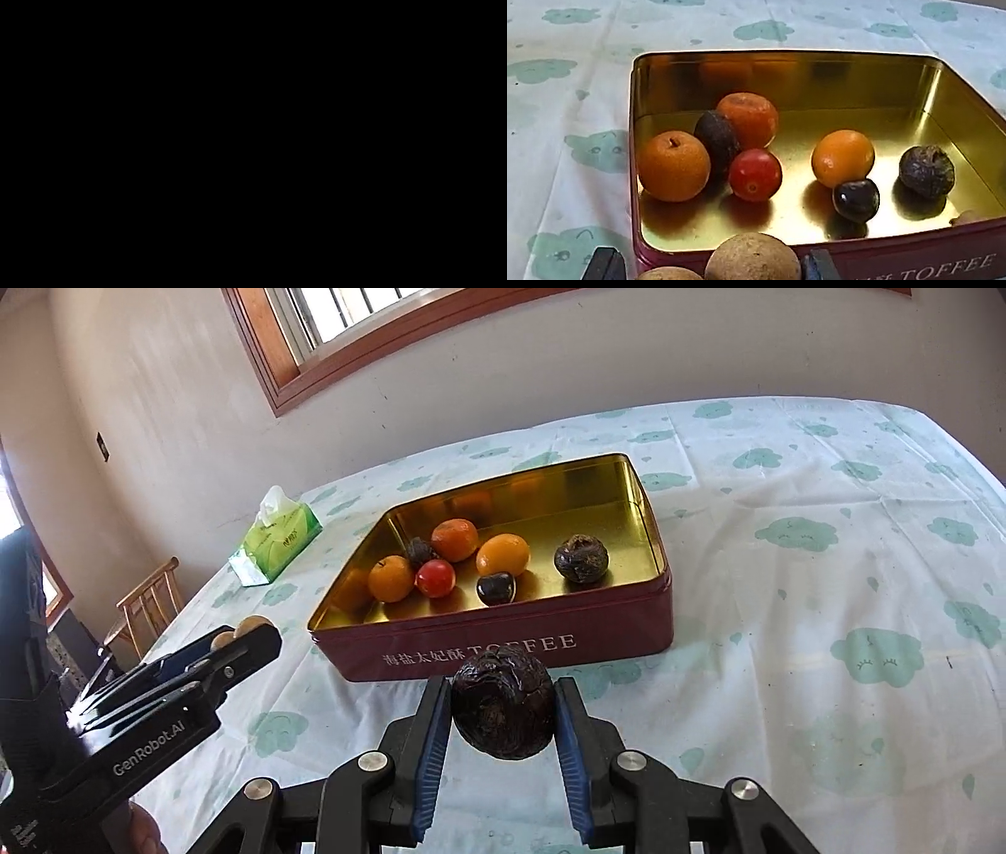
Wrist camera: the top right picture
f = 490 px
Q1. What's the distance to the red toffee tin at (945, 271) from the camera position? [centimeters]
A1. It's about 21.6 centimeters away.

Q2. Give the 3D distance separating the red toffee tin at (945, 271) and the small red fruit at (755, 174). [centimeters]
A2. approx 11.6 centimeters

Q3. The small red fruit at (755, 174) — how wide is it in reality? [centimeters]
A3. Close to 2.9 centimeters.

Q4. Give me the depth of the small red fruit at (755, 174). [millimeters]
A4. Depth: 268 millimeters.

